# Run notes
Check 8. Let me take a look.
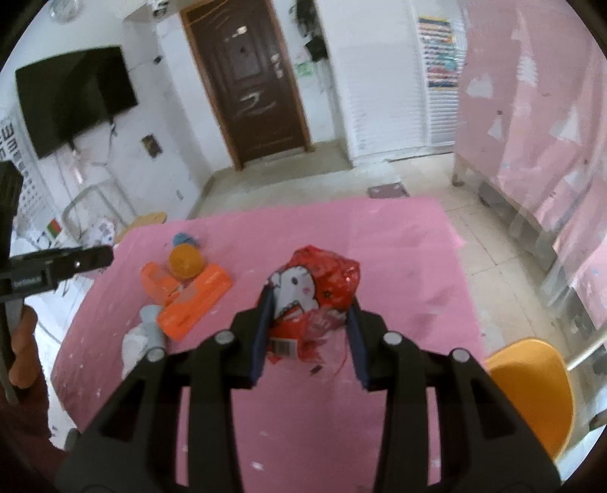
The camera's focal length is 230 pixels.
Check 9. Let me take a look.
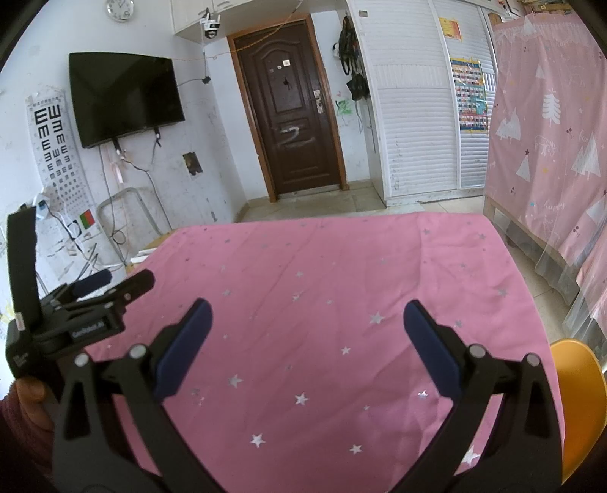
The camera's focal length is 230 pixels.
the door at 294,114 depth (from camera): 87.0 in
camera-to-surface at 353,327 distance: 7.2 in
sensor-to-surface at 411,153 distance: 67.6 in
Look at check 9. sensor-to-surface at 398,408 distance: 4.4 in
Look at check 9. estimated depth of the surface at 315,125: 88.7 in
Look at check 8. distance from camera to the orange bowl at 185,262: 9.6 in
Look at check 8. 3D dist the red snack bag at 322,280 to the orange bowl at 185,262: 8.0 in
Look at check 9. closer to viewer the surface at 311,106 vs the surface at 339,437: The surface at 339,437
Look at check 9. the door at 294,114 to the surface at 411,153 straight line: 50.1 in
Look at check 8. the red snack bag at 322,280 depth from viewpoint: 4.3 in
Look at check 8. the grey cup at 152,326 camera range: 7.3 in
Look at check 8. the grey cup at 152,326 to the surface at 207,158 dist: 102.4 in
